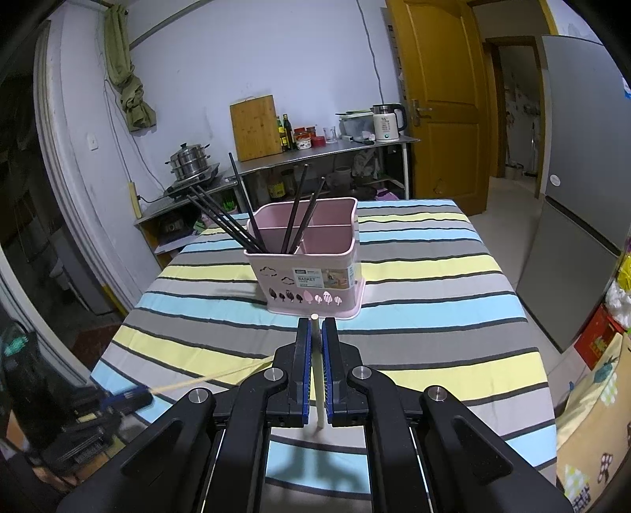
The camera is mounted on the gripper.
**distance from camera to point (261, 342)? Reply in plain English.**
Along the camera's viewing axis, point (261, 342) is 324 millimeters out.

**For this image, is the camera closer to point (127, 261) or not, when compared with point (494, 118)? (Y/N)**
Y

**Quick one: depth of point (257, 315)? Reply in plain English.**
Point (257, 315) is at a depth of 366 millimeters.

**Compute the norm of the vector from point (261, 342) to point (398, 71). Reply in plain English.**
The distance of point (261, 342) from point (398, 71) is about 2023 millimeters.

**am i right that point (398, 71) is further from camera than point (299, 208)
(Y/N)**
Y

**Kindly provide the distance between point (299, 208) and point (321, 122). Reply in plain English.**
distance from point (299, 208) to point (321, 122) is roughly 1493 millimeters

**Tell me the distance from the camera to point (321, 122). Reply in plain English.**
The camera depth at point (321, 122) is 1521 millimeters.

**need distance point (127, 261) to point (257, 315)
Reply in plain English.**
Straight-line distance, point (127, 261) to point (257, 315): 1259 millimeters.

